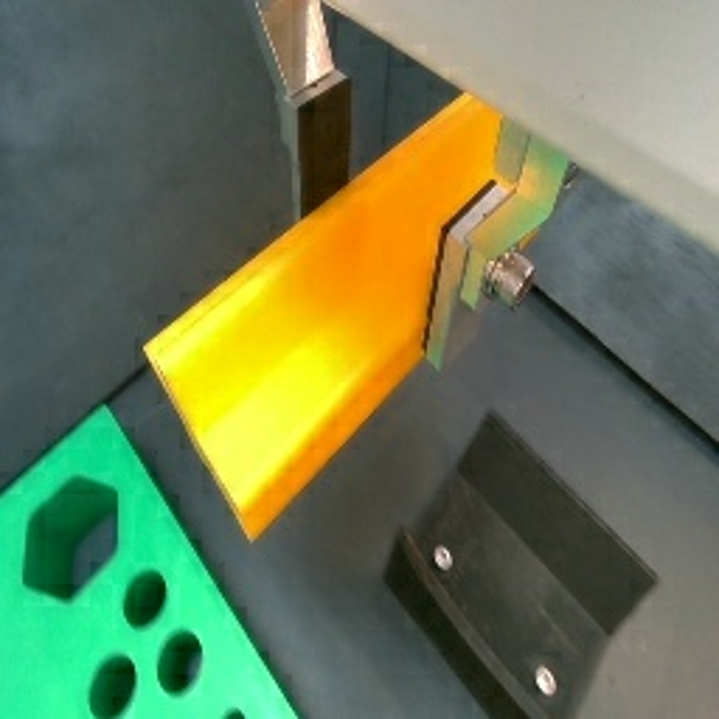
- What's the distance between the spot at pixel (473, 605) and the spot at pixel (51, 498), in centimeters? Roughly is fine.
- The estimated distance from the spot at pixel (51, 498) to the spot at pixel (473, 605) is 25 centimetres.
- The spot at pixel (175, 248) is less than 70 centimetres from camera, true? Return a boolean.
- true
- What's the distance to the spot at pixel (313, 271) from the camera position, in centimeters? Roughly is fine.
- From where the picture was taken, the spot at pixel (313, 271) is about 12 centimetres away.
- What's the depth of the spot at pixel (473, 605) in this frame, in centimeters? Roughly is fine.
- The spot at pixel (473, 605) is at a depth of 27 centimetres.
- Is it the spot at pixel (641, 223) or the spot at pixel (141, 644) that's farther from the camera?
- Of the spot at pixel (641, 223) and the spot at pixel (141, 644), the more remote from the camera is the spot at pixel (641, 223).
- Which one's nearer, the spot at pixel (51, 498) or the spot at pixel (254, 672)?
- From the camera's viewpoint, the closer of the spot at pixel (51, 498) and the spot at pixel (254, 672) is the spot at pixel (254, 672).
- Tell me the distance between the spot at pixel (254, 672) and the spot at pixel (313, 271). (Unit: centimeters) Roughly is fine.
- Measured in 3D, the distance from the spot at pixel (254, 672) to the spot at pixel (313, 271) is 17 centimetres.
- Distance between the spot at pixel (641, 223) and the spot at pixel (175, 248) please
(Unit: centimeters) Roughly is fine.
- Going straight from the spot at pixel (641, 223) to the spot at pixel (175, 248) covers 36 centimetres.
